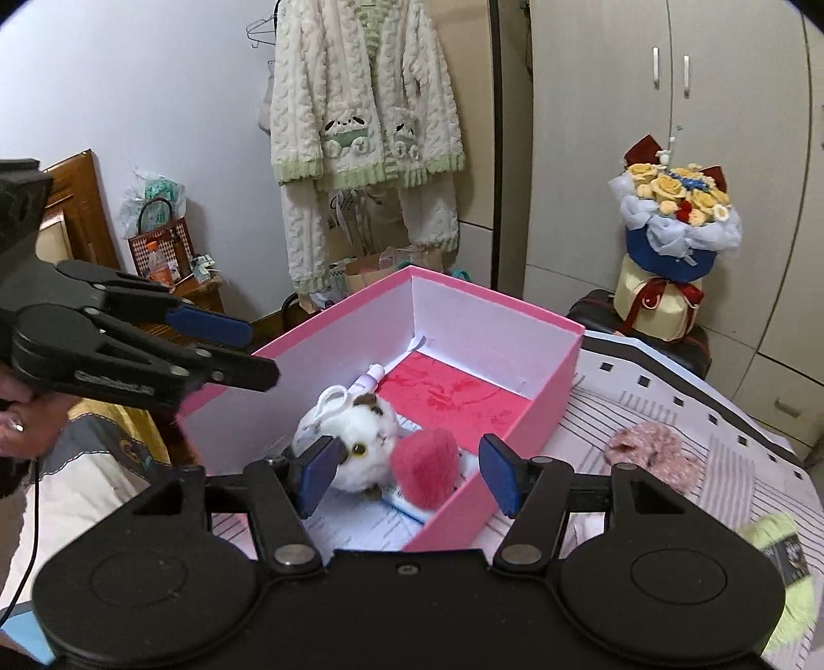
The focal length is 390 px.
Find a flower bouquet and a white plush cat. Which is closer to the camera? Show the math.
Flower bouquet: pixel (675, 232), depth ≈ 50.5 cm
White plush cat: pixel (361, 438), depth ≈ 26.8 cm
Depths: 26.8 < 50.5
Closer: white plush cat
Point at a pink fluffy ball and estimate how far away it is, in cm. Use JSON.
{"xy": [425, 467], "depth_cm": 26.9}
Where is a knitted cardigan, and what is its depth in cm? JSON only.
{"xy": [356, 114], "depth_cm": 84.0}
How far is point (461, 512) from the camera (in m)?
0.219
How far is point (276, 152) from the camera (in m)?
0.826
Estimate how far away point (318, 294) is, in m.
1.382
